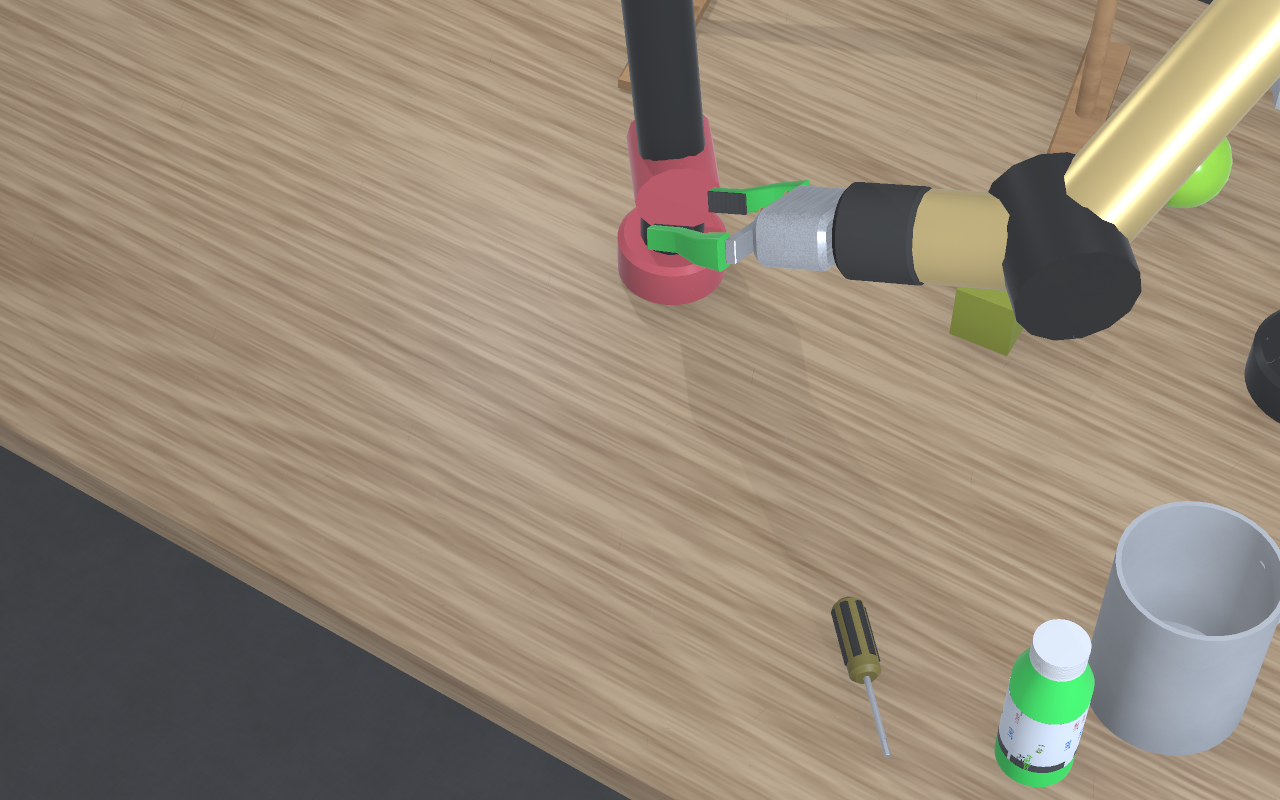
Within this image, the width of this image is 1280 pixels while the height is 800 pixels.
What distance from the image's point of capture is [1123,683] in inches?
48.98

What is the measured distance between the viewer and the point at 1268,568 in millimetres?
1233

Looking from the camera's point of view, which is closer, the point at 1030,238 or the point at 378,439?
the point at 1030,238

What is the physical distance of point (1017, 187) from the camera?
3.777 feet

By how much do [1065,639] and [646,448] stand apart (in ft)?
1.05

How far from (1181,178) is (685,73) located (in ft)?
1.09

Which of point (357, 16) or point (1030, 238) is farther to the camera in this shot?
point (357, 16)

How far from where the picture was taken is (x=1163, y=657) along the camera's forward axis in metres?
1.21

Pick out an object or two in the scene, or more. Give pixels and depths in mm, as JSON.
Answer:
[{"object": "bottle", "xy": [1046, 705], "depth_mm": 1198}]

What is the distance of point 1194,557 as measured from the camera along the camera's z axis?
1274 mm

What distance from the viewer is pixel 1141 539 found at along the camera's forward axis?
1.25 metres

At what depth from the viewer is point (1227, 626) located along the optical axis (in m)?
1.30

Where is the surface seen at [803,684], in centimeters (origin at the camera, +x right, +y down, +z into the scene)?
(9.2, 16.0, 129.9)

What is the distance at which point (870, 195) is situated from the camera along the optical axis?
1.19 metres

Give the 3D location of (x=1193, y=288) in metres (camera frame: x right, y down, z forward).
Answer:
(0.359, -0.072, 1.495)

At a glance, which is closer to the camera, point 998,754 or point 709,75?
point 998,754

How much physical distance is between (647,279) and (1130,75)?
406 millimetres

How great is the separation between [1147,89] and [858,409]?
35.1cm
